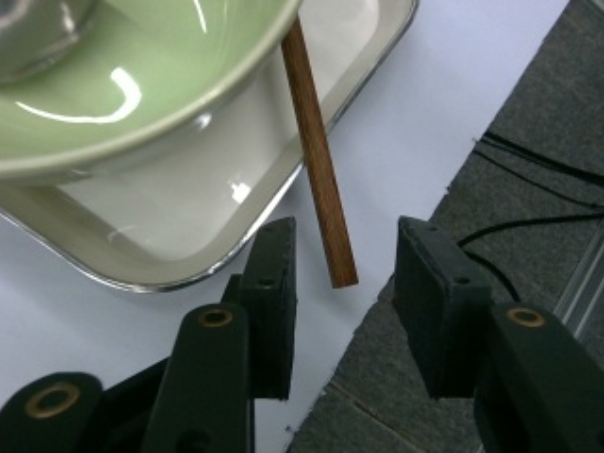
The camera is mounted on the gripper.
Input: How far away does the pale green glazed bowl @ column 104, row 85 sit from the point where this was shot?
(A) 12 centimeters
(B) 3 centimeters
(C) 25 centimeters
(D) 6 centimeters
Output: A
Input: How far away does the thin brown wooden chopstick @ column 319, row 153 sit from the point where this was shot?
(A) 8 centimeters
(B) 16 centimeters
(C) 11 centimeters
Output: C
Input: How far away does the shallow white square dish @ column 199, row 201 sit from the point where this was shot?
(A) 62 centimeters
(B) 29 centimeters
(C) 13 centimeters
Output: C
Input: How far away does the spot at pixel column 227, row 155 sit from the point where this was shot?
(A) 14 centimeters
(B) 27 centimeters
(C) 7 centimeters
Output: A
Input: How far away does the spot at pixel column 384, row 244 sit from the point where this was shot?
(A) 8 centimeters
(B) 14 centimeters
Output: B
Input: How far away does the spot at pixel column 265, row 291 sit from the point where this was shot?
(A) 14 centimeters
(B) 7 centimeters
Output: B
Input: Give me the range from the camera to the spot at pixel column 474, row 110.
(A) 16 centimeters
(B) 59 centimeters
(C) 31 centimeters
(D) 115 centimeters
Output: A
